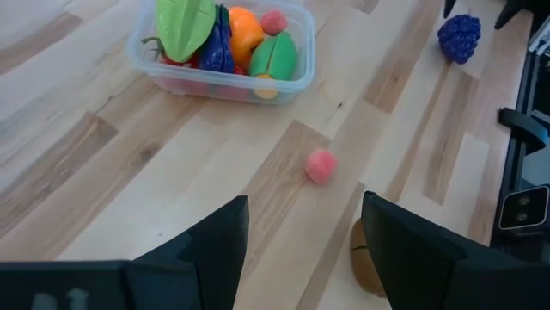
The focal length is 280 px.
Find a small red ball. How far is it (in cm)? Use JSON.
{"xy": [273, 21], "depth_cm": 30.5}
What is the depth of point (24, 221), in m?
0.221
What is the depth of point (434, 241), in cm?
6.6
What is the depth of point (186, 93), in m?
0.287
